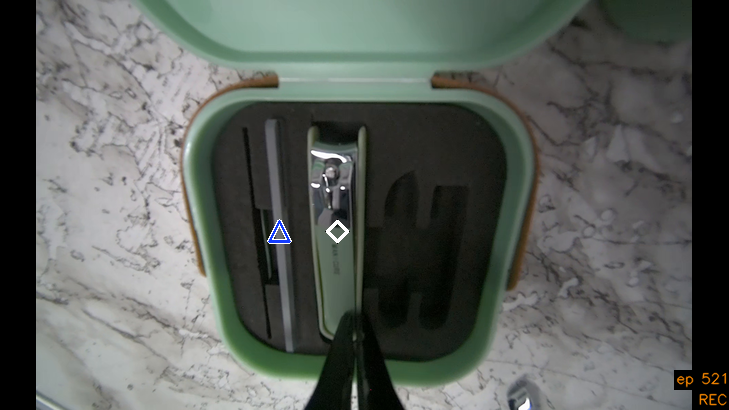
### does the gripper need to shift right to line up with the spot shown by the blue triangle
No

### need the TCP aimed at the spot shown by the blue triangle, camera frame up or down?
up

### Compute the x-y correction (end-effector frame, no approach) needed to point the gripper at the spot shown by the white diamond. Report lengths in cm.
0.7 left and 4.2 up

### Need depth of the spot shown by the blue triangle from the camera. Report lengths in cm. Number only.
8.3

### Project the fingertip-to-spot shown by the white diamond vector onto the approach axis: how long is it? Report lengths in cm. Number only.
0.6

